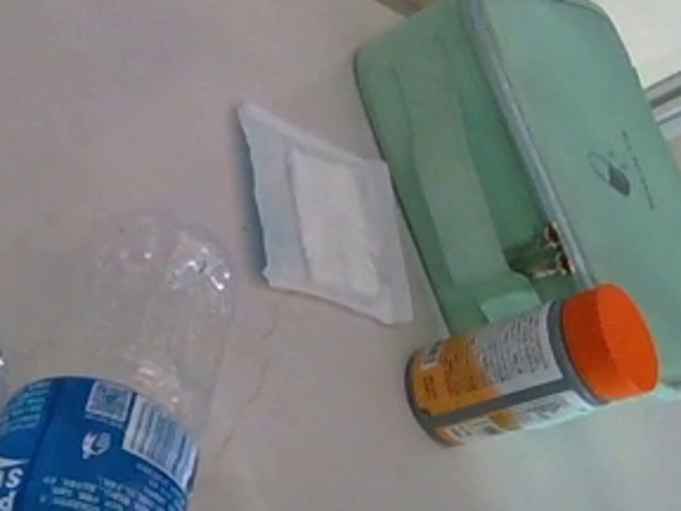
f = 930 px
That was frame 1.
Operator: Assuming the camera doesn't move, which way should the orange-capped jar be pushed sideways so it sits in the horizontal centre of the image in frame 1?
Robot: Left.
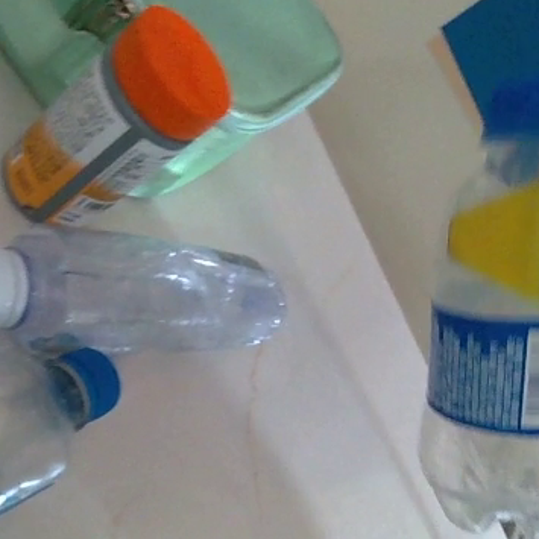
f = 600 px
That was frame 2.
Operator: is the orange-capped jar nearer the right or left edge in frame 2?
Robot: Left.
